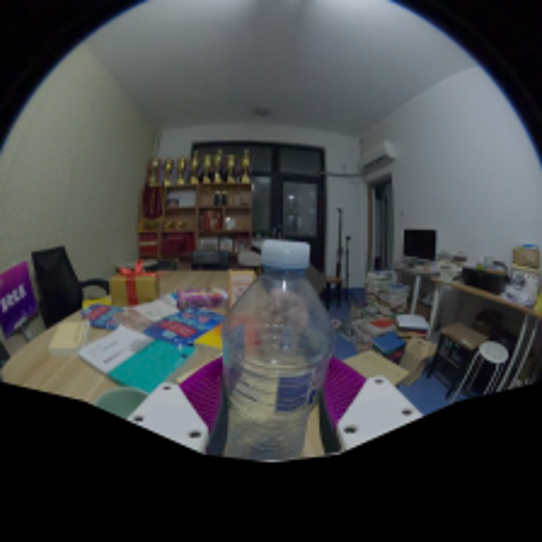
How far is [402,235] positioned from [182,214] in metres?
3.331

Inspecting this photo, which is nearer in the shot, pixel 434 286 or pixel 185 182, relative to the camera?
pixel 434 286

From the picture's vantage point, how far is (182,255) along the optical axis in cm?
307.5

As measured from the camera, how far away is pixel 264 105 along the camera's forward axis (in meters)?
2.423

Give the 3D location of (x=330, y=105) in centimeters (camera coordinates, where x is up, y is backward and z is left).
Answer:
(242.8, -230.3, -85.5)

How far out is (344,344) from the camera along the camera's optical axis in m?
2.035

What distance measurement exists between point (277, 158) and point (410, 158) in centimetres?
219.5

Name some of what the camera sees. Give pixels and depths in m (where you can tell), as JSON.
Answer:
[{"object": "white stool", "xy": [492, 349]}, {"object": "dark chair", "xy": [54, 281]}, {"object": "purple sign", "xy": [18, 296]}, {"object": "monitor", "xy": [422, 245], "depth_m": 2.032}, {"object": "air conditioner", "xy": [378, 156], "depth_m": 2.544}, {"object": "counter", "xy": [61, 364]}]

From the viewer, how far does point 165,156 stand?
9.651 ft

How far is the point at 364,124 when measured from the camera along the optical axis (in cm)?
272.6

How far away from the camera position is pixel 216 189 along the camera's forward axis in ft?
10.101

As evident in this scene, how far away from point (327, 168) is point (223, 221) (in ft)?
6.782

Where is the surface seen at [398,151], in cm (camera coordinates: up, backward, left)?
(171.9, -228.0, -182.3)

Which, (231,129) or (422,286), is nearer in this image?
(422,286)

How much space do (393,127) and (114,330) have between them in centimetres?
367.6

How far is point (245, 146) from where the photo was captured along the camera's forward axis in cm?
317.0

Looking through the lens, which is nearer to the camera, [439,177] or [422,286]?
[439,177]

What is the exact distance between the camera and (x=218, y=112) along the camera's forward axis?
100.59 inches
